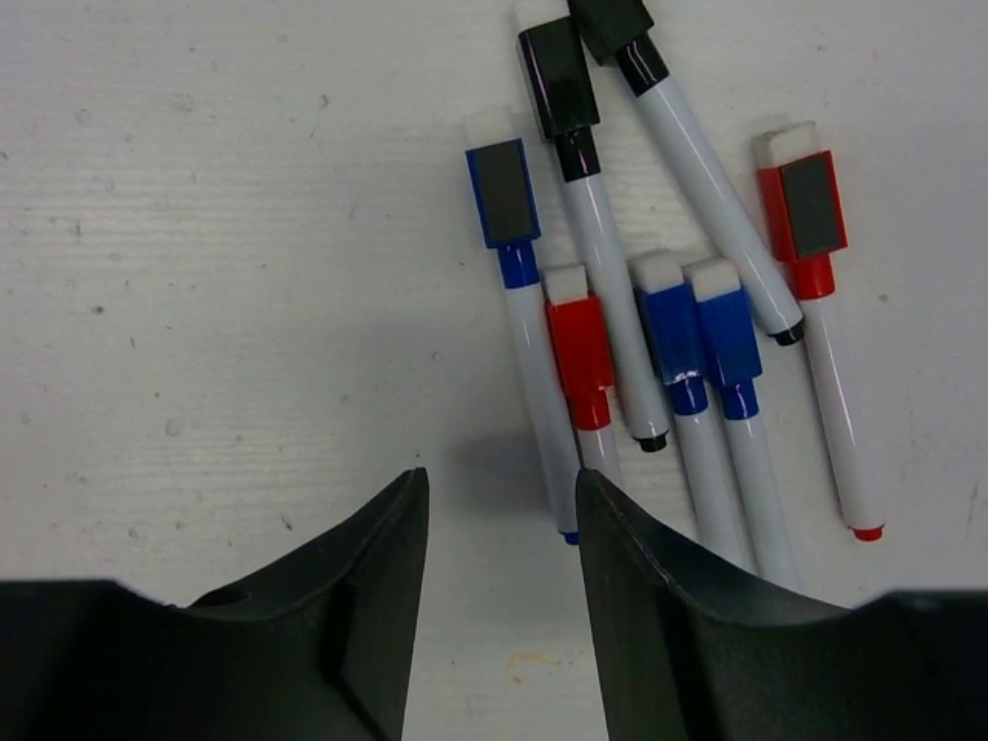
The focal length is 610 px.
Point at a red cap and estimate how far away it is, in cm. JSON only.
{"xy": [578, 331], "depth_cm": 14.6}
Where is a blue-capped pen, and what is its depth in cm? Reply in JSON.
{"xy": [664, 294], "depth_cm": 14.4}
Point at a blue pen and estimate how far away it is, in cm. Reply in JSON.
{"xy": [732, 355], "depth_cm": 14.8}
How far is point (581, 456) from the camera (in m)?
0.163
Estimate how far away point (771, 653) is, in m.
0.045
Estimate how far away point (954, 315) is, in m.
0.159
